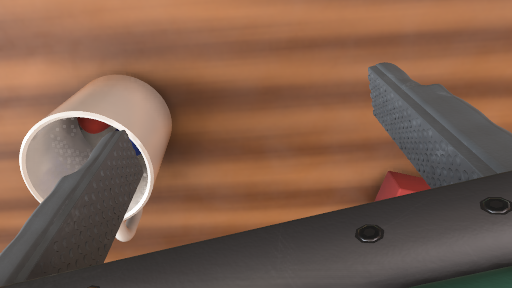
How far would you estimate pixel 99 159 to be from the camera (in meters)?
0.16

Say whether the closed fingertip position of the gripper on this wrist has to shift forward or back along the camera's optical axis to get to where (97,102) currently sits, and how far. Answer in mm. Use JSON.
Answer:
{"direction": "forward", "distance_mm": 92}

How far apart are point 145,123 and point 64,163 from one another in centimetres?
8.6

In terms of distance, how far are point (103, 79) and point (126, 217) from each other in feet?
0.38

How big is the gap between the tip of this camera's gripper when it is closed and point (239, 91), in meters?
0.17

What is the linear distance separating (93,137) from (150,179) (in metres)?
0.12

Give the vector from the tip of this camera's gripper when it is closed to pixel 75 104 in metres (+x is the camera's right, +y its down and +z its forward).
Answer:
(-0.118, -0.017, 0.087)

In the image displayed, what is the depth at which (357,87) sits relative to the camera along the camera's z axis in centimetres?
35.7

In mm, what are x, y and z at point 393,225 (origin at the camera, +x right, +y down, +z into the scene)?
(23, 14, 68)

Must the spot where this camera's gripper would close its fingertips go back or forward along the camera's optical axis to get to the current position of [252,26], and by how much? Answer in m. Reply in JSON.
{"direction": "forward", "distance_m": 0.147}

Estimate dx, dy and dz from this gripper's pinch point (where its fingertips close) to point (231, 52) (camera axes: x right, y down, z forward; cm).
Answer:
(-1.8, -6.7, 15.5)

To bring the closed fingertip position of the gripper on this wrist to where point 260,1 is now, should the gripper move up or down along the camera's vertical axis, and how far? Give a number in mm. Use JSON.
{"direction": "up", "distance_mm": 104}

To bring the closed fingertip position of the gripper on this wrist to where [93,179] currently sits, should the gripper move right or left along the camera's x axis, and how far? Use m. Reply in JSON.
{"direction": "left", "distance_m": 0.056}

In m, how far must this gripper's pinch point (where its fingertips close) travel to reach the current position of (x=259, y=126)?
0.18

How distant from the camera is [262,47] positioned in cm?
34.0

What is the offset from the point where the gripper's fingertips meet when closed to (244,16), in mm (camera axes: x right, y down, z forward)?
(-7, -93, 143)

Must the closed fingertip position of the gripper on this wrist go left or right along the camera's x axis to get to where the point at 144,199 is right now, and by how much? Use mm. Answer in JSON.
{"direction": "left", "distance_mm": 76}

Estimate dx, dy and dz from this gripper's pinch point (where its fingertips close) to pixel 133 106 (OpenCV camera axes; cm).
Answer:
(-8.7, -1.7, 11.1)

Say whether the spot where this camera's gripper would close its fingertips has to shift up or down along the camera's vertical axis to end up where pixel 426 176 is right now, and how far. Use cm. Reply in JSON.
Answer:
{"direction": "down", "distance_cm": 2.0}

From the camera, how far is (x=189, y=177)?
392 millimetres
